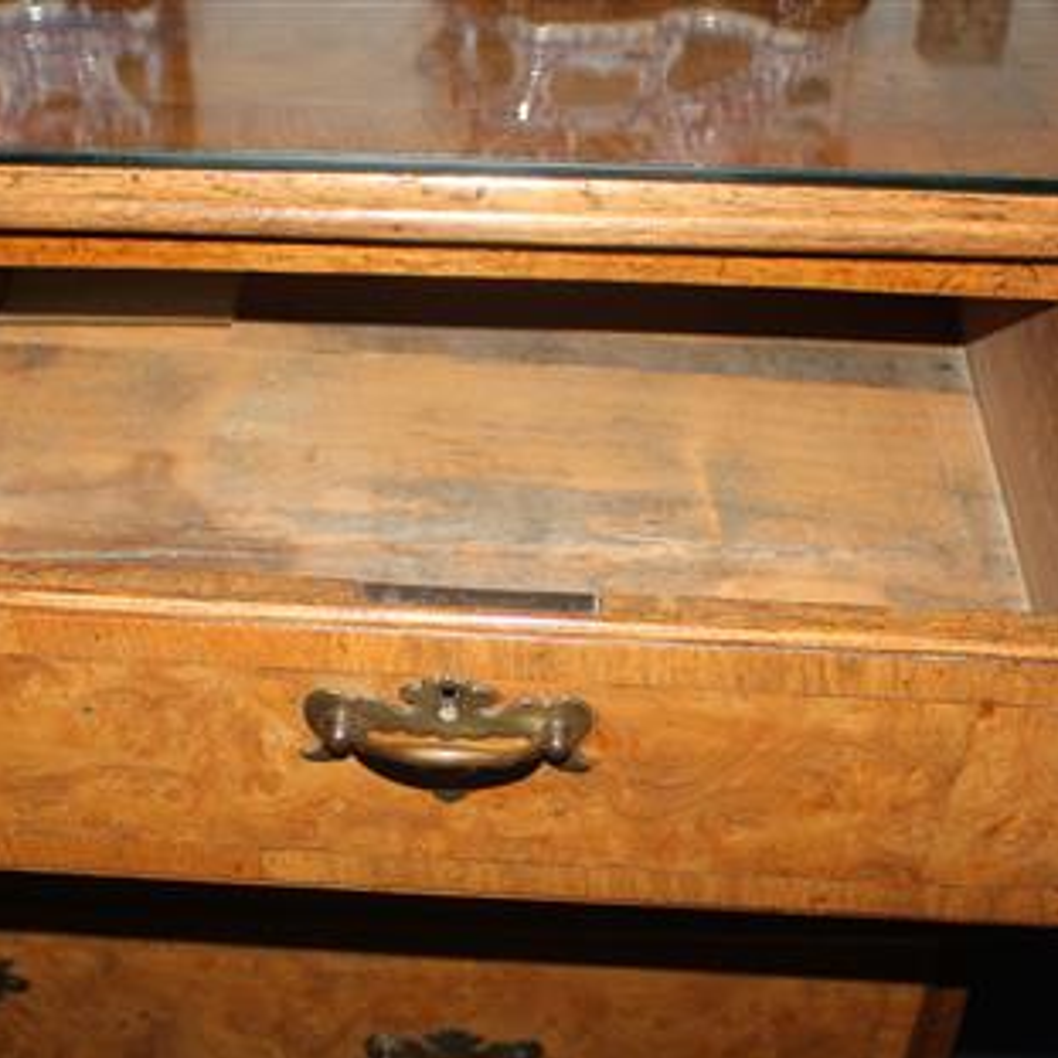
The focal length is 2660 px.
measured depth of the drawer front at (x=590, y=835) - 88.1 cm
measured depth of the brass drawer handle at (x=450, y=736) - 83.8 cm
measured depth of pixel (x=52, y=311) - 111.6 cm
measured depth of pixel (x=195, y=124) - 92.1 cm
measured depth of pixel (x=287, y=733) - 85.6 cm
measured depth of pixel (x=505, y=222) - 89.0 cm
